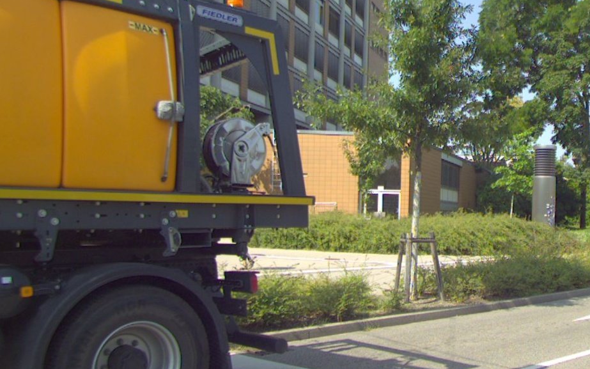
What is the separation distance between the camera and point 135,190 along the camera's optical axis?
4462 mm

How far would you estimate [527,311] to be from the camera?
33.0ft

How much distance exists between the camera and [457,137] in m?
10.4

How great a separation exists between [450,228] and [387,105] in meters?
12.7

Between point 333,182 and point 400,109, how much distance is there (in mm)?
21035

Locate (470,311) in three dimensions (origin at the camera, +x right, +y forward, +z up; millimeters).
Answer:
(2919, 10169, -2033)

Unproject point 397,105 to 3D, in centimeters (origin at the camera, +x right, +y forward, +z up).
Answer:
(163, 994, 120)

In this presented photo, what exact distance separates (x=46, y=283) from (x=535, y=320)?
23.6ft

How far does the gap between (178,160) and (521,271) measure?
7526 millimetres

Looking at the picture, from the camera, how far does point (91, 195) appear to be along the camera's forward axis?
4299 mm

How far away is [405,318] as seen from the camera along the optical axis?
9.35m

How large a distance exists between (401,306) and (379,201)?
20.9 metres

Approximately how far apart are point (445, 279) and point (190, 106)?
6972 mm

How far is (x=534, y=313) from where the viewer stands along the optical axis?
32.4 feet

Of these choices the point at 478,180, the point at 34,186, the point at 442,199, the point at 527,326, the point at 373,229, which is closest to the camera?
the point at 34,186

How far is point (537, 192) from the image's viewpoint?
24918 millimetres

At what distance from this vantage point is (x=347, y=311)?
9.16 m

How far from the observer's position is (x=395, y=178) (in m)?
36.7

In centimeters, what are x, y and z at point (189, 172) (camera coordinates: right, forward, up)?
(-106, 687, 11)

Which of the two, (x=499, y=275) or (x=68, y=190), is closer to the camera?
(x=68, y=190)

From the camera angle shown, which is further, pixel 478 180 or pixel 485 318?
pixel 478 180

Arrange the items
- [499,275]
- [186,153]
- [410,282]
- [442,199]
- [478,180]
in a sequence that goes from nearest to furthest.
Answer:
1. [186,153]
2. [410,282]
3. [499,275]
4. [442,199]
5. [478,180]

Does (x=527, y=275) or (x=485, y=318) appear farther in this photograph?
(x=527, y=275)
